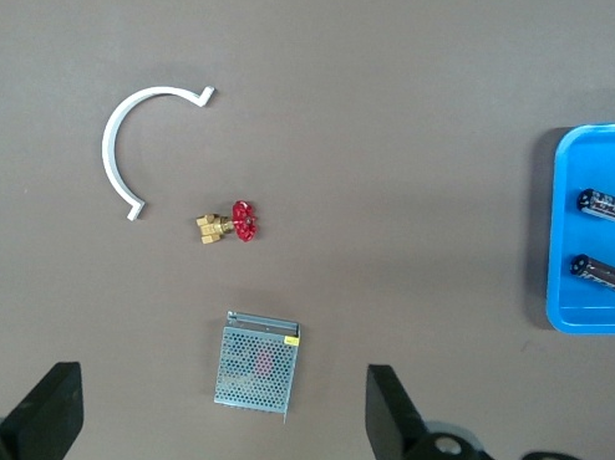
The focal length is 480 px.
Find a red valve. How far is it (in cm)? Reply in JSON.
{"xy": [243, 210], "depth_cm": 60.1}
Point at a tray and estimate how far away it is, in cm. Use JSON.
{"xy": [600, 157], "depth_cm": 59.8}
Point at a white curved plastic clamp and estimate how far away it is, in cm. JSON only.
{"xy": [163, 91], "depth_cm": 60.2}
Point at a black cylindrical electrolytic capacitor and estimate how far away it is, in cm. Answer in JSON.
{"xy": [586, 266], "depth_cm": 59.5}
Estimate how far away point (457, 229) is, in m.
0.627
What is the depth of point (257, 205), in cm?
63.8
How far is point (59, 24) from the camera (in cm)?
61.7
